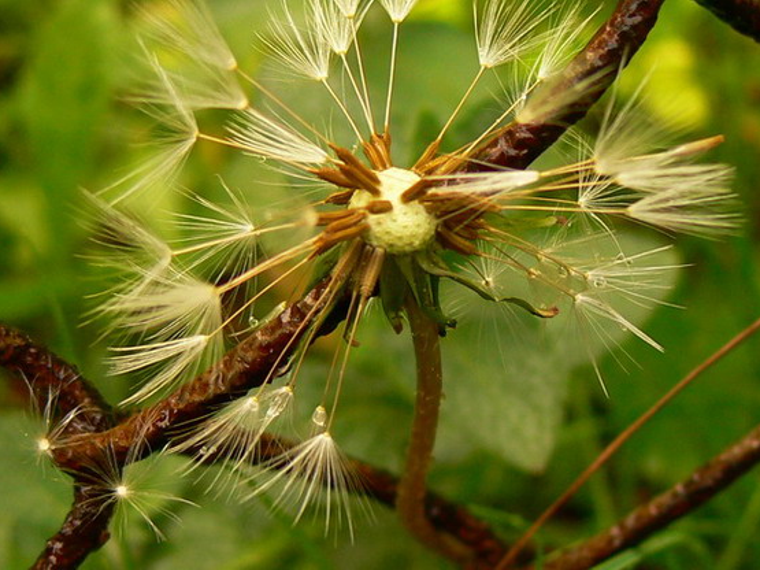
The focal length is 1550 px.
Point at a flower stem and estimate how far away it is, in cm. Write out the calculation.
Location: (423, 436)
Opposite edges: (410, 293), (432, 548)
Apparent size = √((432 − 410)² + (548 − 293)²) = 256 px
Physical size ≈ 1.7 cm
Depth = focal length × physical size / apparent size = 1550 × 1.7 / 256 = 10.3 cm
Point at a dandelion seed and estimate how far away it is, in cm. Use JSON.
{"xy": [315, 477], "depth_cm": 9.7}
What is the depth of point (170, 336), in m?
0.099
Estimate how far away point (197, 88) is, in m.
0.109
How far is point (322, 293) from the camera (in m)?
0.090
